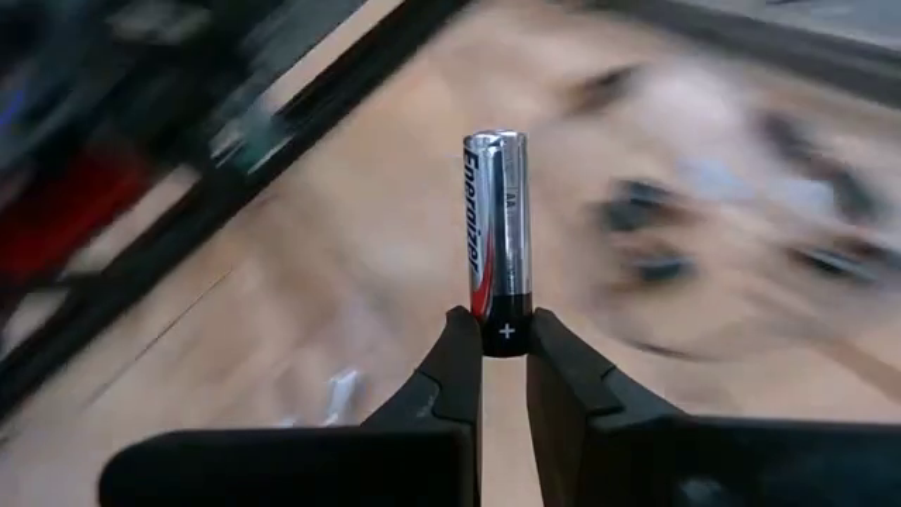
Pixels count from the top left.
(1) Planning a pinch grasp on the silver Energizer battery: how wide is it?
Solution: 1.3 cm
(2) What is the longest dimension of the silver Energizer battery?
Options: 4.8 cm | 2.9 cm
Solution: 4.8 cm
(3) I want to know how far the silver Energizer battery is from the camera.
Options: 19.6 cm | 2.4 cm | 4.8 cm | 9.7 cm
Solution: 9.7 cm
